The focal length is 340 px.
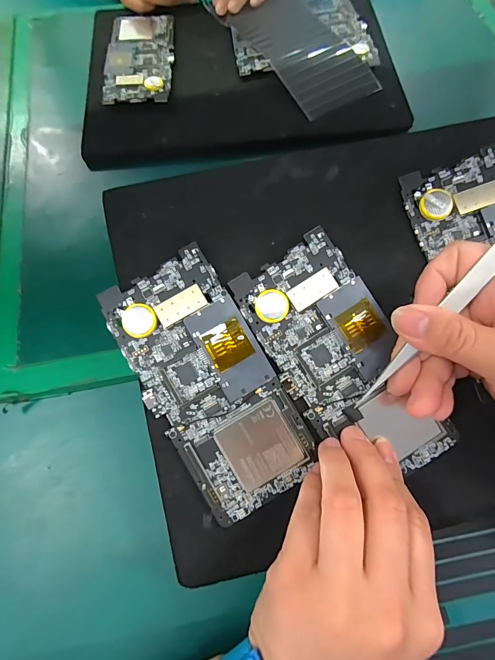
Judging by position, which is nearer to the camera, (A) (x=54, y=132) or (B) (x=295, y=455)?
(B) (x=295, y=455)

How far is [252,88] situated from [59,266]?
0.895ft

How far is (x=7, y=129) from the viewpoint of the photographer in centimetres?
35.5

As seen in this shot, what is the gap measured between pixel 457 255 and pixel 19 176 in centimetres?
39.1

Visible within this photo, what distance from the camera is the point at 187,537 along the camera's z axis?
0.205 metres

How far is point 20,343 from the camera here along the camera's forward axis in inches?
11.04

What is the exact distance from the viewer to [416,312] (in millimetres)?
172

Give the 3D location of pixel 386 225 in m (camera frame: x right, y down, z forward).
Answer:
(0.093, -0.070, 0.229)

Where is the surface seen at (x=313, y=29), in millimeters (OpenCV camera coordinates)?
(75, -342, 388)

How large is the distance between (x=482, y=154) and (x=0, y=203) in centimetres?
40.7

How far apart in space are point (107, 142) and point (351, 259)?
0.279 meters

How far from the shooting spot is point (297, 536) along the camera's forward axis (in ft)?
0.537

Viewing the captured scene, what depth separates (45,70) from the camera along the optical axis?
0.390 metres

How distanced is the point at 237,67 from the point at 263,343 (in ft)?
1.111

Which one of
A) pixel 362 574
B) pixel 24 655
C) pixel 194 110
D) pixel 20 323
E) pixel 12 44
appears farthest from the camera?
pixel 24 655

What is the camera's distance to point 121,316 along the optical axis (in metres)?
0.204

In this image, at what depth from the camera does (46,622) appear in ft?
3.560

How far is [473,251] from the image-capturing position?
172 millimetres

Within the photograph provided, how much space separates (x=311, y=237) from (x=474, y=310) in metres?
0.098

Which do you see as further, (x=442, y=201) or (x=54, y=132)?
(x=54, y=132)

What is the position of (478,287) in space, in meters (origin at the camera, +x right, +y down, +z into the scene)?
(0.115, -0.021, 0.169)

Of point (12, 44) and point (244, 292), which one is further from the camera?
point (12, 44)

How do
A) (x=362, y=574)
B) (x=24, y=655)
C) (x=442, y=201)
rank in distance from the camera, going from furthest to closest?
(x=24, y=655) > (x=442, y=201) > (x=362, y=574)
